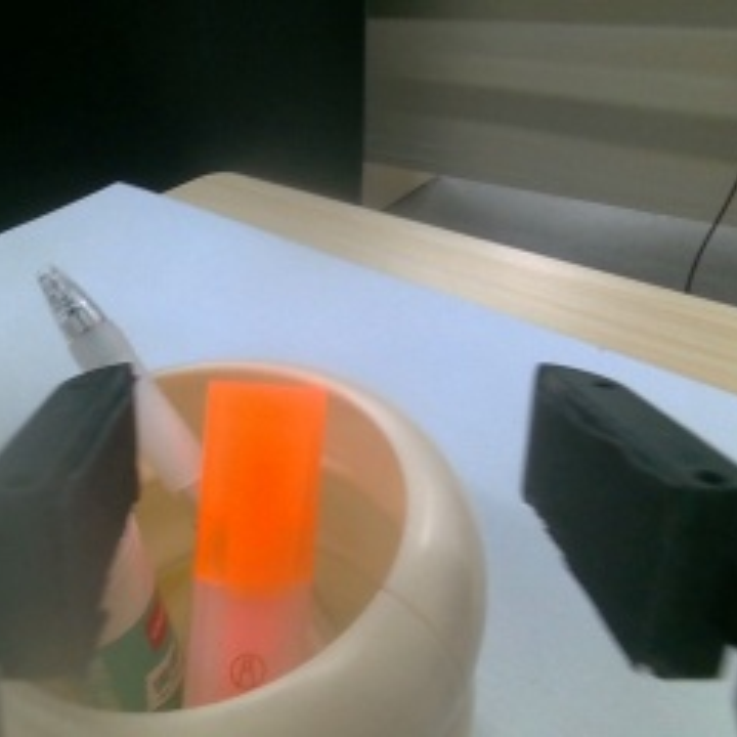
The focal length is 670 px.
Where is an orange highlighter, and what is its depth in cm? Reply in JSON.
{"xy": [265, 419], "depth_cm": 12.8}
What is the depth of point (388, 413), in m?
0.132
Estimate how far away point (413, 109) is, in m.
1.525
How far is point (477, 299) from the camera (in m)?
0.378
